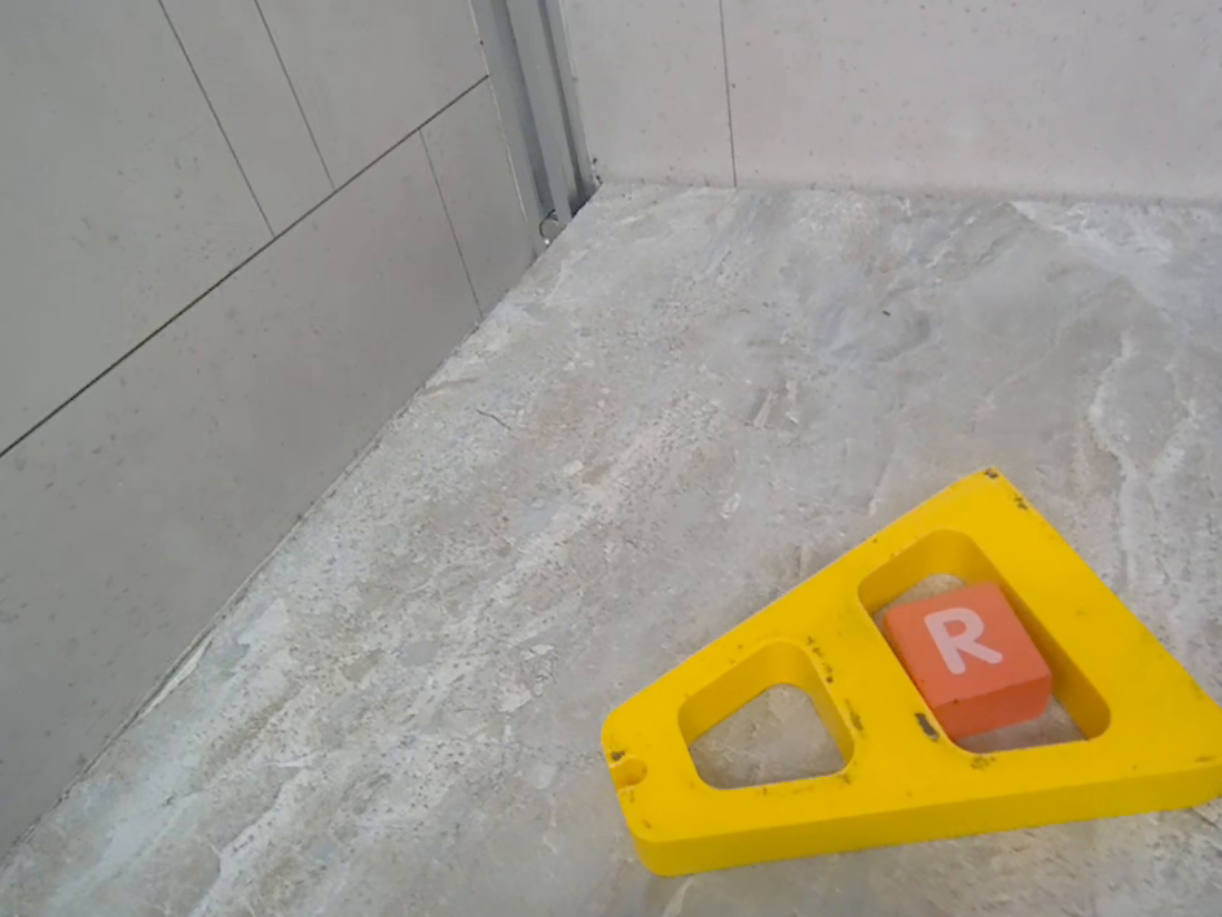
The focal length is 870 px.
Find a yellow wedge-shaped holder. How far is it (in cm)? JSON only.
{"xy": [927, 780], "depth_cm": 18.0}
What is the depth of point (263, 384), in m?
0.31
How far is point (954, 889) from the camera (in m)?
0.18
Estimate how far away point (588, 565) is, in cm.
25.6
